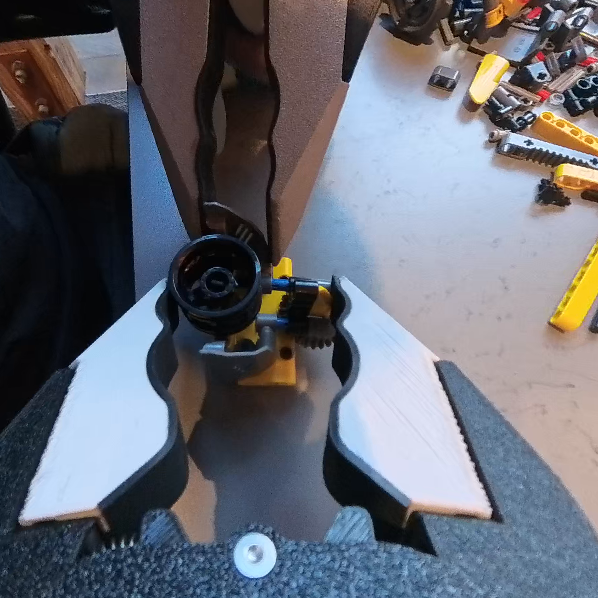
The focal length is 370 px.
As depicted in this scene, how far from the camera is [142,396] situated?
0.08 m

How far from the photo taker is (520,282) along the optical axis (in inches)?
7.40

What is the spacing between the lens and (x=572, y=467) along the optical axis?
15.6cm

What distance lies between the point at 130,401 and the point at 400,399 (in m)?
0.06

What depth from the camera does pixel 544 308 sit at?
7.22 inches

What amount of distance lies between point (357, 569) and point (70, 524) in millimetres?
45

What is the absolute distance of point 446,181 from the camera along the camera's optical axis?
21.0cm

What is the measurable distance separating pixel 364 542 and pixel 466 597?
1.4cm

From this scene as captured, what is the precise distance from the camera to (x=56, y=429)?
68 mm

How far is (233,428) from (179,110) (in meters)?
0.12

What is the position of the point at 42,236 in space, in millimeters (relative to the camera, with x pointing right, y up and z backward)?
(-153, 37, -205)

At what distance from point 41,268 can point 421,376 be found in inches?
8.09

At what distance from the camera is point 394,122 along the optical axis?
0.22 metres

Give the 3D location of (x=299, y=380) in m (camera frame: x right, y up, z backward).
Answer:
(-0.001, -0.036, -0.161)

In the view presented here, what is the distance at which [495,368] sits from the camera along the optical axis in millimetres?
170

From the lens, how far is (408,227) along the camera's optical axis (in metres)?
0.20

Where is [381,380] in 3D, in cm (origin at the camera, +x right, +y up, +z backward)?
(1.9, -2.0, -8.9)
